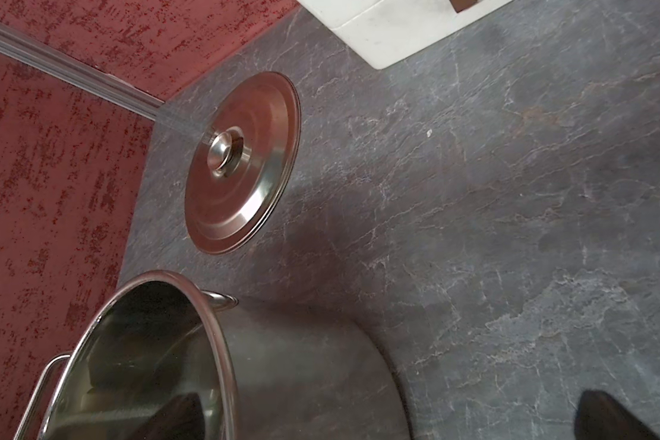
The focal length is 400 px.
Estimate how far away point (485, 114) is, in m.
0.36
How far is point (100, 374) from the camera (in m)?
0.33
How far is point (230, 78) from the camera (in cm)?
68.9
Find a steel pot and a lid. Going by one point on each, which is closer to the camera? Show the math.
Steel pot: pixel (285, 371), depth ≈ 23.7 cm
Lid: pixel (245, 151), depth ≈ 55.9 cm
Compare the depths: 23.7 < 55.9
Closer: steel pot
